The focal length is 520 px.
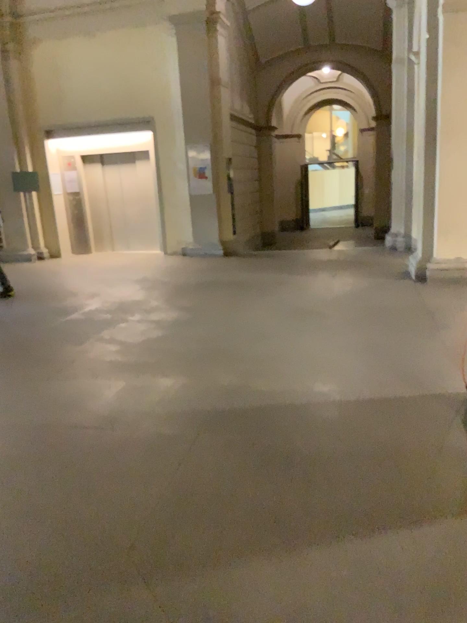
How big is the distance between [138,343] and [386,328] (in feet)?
7.47

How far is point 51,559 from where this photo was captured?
2074 mm

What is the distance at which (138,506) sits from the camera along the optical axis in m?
2.39

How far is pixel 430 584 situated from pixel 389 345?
2.65m

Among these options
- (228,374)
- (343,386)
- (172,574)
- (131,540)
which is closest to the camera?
(172,574)

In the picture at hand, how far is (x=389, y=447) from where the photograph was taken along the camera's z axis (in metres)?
2.76

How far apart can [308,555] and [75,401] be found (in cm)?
213

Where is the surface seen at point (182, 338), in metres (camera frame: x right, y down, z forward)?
(-0.47, 0.31, 4.86)

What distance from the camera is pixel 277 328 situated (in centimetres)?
496

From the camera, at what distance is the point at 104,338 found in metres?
4.98

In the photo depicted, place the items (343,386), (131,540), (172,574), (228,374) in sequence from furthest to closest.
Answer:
1. (228,374)
2. (343,386)
3. (131,540)
4. (172,574)

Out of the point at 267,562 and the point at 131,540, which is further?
the point at 131,540

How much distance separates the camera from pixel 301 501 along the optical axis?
2.35 metres

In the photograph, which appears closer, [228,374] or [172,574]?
[172,574]

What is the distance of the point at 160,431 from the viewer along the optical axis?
123 inches

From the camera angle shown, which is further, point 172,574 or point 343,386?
point 343,386

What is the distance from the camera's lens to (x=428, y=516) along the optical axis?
7.22 feet

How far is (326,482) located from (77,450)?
4.58 feet

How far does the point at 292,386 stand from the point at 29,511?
188 centimetres

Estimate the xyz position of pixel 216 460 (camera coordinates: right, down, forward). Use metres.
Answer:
(-0.08, 0.82, 2.75)

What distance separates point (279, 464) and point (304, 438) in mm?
313

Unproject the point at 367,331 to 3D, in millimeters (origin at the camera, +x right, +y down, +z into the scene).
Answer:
(1226, 239, 4730)

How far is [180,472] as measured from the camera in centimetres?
266
